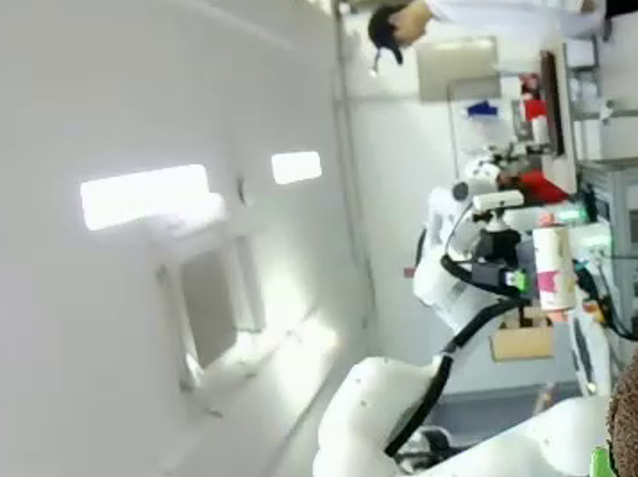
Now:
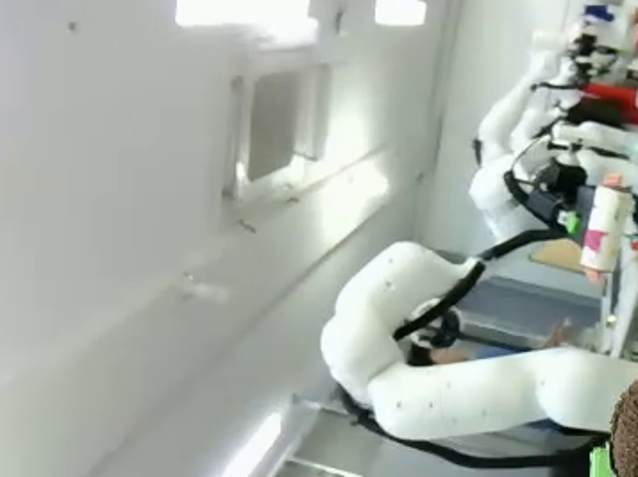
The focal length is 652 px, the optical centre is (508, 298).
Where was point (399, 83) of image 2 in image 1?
[316, 235]
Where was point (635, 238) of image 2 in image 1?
[587, 302]
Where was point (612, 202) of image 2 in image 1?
[551, 240]
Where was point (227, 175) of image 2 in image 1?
[180, 369]
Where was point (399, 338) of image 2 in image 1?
[392, 453]
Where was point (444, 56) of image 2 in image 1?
[350, 198]
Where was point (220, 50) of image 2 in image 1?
[136, 246]
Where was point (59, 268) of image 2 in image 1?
out of view
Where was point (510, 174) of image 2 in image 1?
[446, 258]
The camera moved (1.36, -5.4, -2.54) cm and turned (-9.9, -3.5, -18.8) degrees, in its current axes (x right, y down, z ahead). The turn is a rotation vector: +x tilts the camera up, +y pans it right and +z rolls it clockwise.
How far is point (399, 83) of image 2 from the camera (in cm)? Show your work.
Match in image 1: (316, 235)
Lens distortion: too large to triangulate
Depth by eye ≈ 459.8 cm
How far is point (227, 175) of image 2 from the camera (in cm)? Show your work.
Match in image 1: (180, 369)
Lens distortion: too large to triangulate
Depth by eye ≈ 268.3 cm
